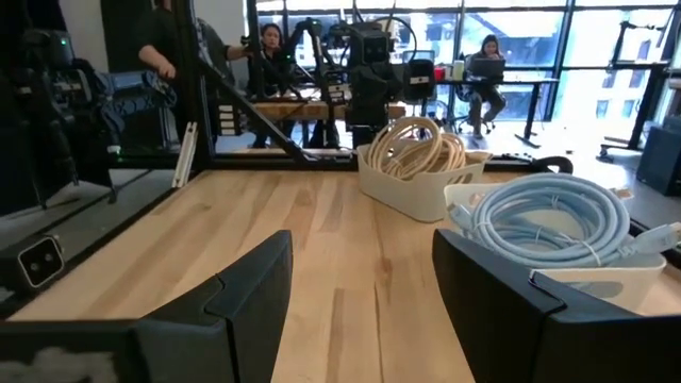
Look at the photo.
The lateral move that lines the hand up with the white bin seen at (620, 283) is 0.216 m to the right.
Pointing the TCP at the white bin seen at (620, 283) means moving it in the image down.
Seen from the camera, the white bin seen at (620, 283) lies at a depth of 0.275 m.
